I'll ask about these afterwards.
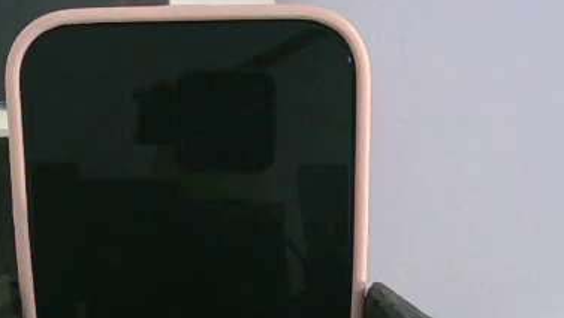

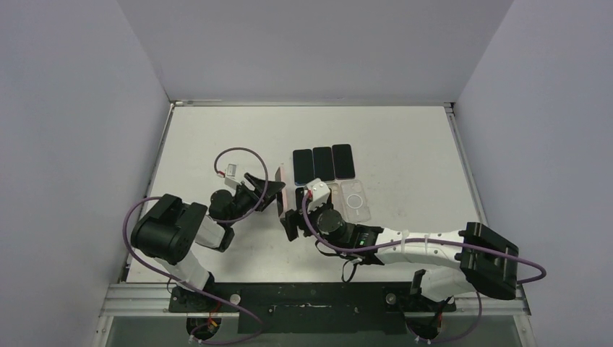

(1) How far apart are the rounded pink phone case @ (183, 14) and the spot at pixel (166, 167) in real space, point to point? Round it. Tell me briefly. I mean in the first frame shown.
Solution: Estimated: 3 cm.
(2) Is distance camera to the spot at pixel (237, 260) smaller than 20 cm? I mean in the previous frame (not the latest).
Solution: Yes.
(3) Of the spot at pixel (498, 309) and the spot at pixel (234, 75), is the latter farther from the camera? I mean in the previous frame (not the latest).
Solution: No.
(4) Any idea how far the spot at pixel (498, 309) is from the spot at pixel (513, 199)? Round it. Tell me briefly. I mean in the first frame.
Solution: Straight line: 13 cm.
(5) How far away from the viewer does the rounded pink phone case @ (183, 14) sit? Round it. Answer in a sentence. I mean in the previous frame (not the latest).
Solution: It's 13 cm away.
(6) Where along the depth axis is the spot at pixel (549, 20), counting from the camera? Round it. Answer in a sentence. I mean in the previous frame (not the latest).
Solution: The depth is 81 cm.
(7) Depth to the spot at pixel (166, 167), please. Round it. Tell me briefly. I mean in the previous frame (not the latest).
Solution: Somewhere near 13 cm.
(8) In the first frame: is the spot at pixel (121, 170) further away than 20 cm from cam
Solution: No.
